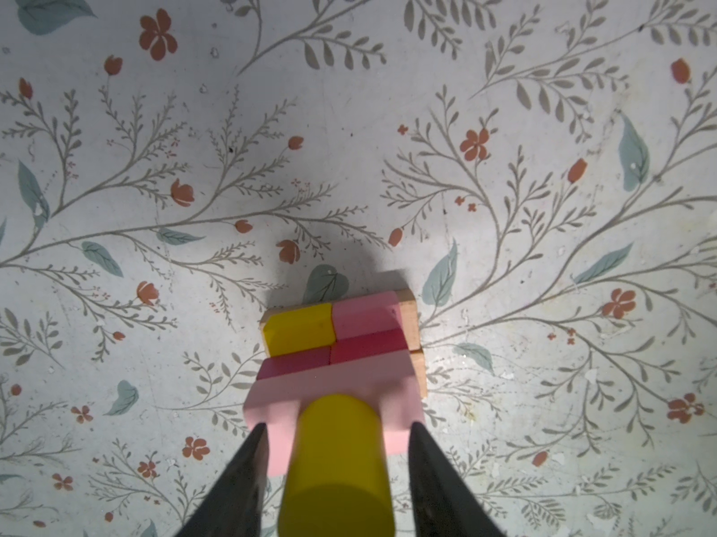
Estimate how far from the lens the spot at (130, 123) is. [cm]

12.9 centimetres.

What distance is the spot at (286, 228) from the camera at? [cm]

14.4 centimetres.

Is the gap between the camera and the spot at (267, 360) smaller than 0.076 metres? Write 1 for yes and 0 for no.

0

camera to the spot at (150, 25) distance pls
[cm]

12.0 centimetres.

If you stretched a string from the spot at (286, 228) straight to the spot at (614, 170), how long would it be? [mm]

151 millimetres.

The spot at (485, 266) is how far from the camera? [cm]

15.4 centimetres.

